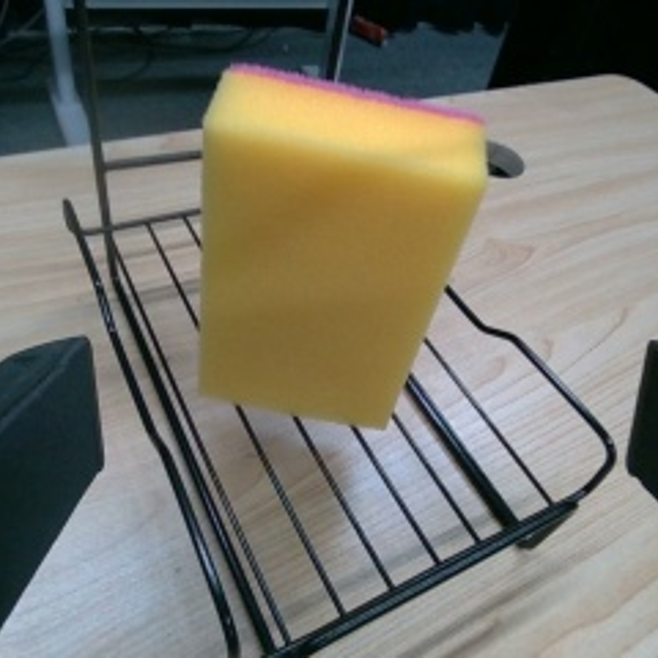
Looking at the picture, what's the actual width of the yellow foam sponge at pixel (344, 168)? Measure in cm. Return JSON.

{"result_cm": 6.5}

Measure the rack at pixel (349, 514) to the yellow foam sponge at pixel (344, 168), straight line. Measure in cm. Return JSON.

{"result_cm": 12.9}

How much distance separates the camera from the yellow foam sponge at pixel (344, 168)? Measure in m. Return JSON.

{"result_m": 0.140}

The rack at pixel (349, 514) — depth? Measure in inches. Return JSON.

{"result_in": 8.5}

